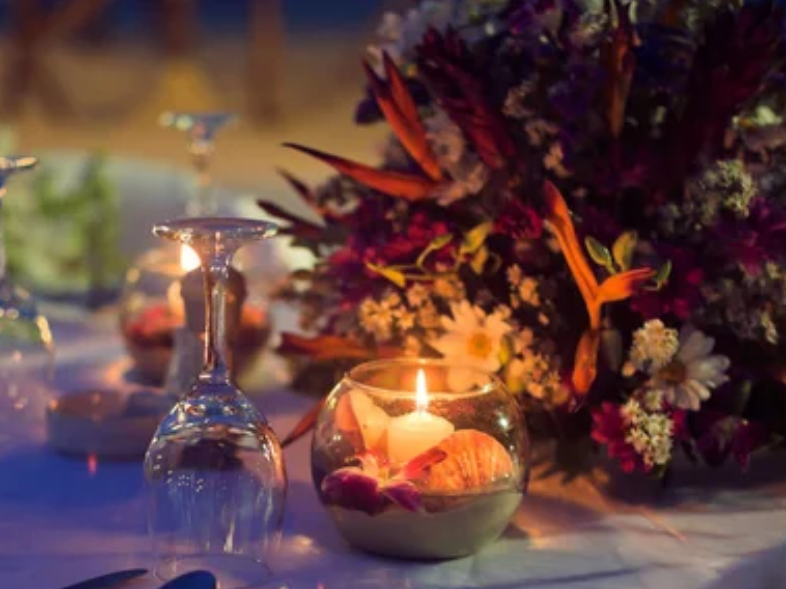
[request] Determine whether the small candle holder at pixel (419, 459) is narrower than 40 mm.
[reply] No.
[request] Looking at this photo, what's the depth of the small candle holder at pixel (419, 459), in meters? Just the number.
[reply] 1.146
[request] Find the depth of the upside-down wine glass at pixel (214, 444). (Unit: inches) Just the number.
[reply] 46.2
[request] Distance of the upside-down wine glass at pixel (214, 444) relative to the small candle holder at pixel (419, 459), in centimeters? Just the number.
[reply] 10.7
